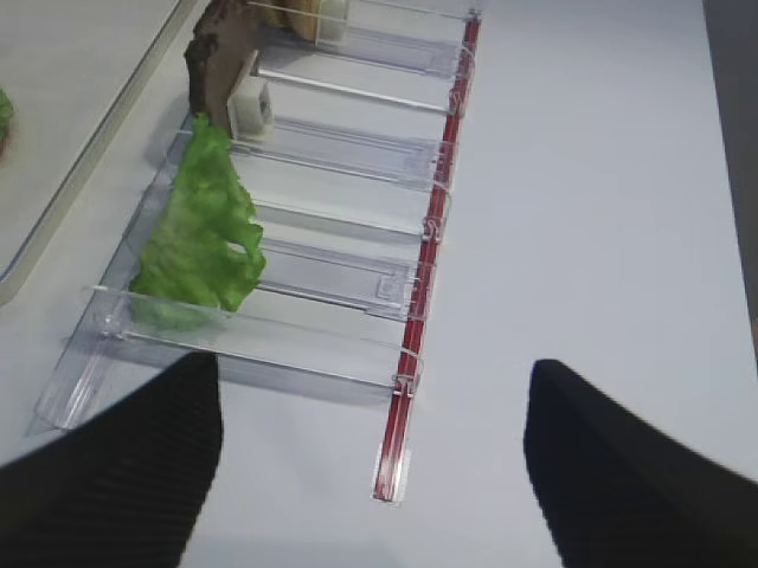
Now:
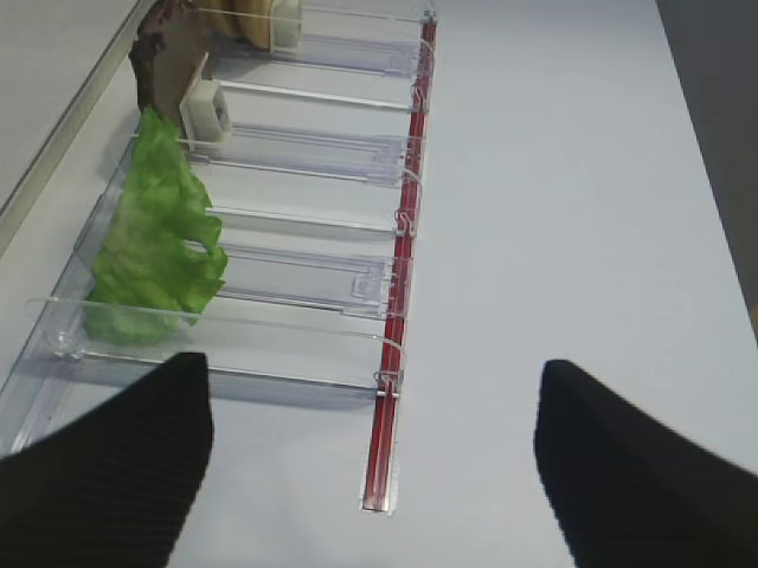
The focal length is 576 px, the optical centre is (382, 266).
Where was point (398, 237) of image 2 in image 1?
[424, 241]
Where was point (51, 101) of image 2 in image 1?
[104, 82]
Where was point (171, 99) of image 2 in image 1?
[219, 95]
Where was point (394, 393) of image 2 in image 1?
[410, 394]
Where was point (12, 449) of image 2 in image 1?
[62, 417]
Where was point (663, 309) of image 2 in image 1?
[674, 333]
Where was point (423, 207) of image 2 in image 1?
[450, 215]
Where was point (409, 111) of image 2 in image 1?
[444, 114]
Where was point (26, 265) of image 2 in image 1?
[78, 244]
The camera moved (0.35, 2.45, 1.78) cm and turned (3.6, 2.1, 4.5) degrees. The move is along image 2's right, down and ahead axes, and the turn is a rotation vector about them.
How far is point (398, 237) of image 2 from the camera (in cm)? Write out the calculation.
Match in image 1: (424, 241)
Lens distortion: small
With the camera's turn undone = (424, 241) rotated by (-3.6, -2.1, -4.5) degrees = (402, 275)
Parallax in y = 275 - 237 = 38 px
Pixels from centre = 275 - 266 = 9 px
Depth = (focal length * move down - pixels from centre * move ahead) / parallax = (576 * 2.45 - 9 * 1.78) / 38 = (1411.2 - 16.02) / 38 = 1395.18 / 38 = 36.7 cm
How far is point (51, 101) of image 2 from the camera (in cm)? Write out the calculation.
Match in image 1: (104, 82)
Lens distortion: small
With the camera's turn undone = (104, 82) rotated by (-3.6, -2.1, -4.5) degrees = (70, 141)
Parallax in y = 141 - 101 = 40 px
Pixels from centre = 141 - 266 = -125 px
Depth = (focal length * move down - pixels from centre * move ahead) / parallax = (576 * 2.45 - (-125) * 1.78) / 40 = (1411.2 - (-222.5)) / 40 = 1633.7 / 40 = 40.8 cm
